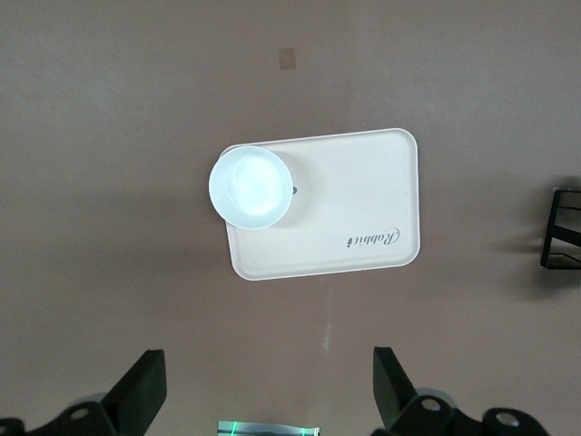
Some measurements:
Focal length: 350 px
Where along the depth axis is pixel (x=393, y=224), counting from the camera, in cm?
56.4

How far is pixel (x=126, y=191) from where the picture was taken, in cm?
55.4

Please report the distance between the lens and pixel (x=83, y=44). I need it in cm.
50.7

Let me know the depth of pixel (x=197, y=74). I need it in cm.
51.6

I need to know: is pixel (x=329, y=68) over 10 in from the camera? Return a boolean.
True

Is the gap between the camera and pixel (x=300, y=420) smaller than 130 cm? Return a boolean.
True

